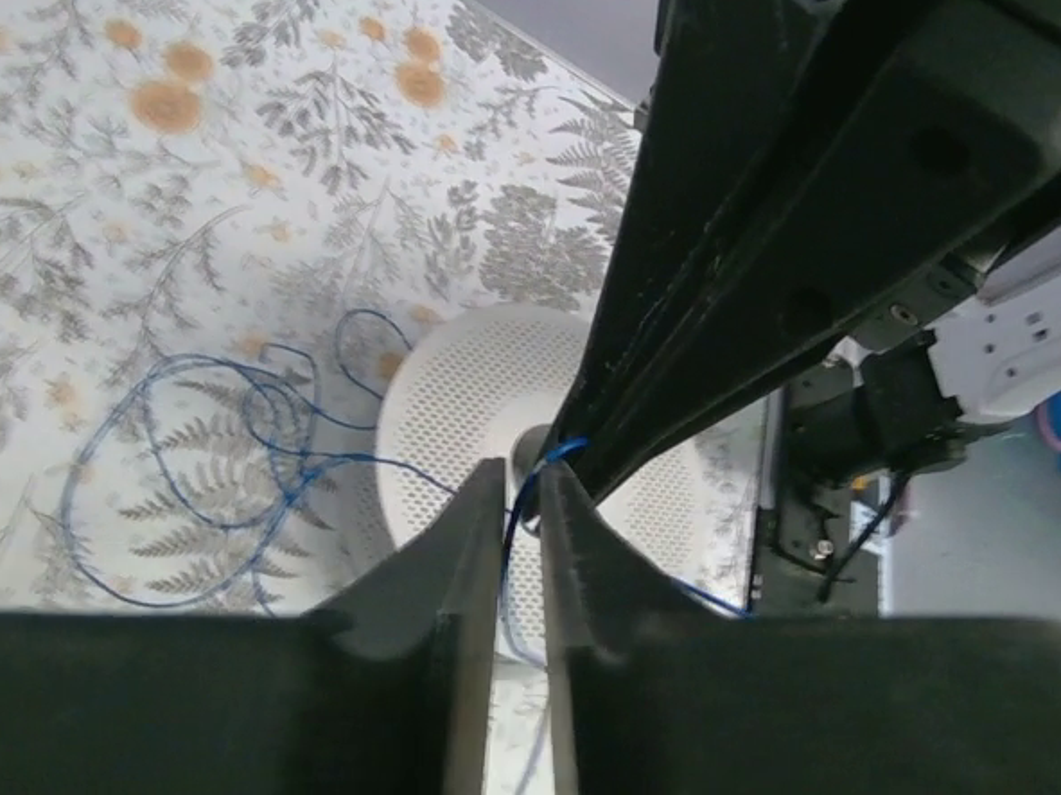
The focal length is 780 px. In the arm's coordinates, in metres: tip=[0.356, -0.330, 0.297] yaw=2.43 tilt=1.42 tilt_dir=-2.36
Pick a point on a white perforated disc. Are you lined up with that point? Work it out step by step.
White perforated disc: at (480, 386)
Going straight down, the gripper lands at: (257, 674)
Error right in the image ≈ 0.077 m
Error up in the image ≈ 0.142 m
Image right, in the arm's axes = (cos(yaw), sin(yaw)) = (cos(2.43), sin(2.43)) = (-0.757, 0.653)
Image up, in the arm's axes = (-sin(yaw), cos(yaw)) = (-0.653, -0.757)
Move = error right × image right + error up × image up = 0.077 × (-0.757, 0.653) + 0.142 × (-0.653, -0.757) = (-0.151, -0.057) m
Goal = tip + move = (0.356, -0.330) + (-0.151, -0.057) = (0.205, -0.387) m
Distance to move = √((-0.151)² + (-0.057)²) = 0.161 m
Lined up (within 0.02 m)? 0.161 ≥ 0.02, so no
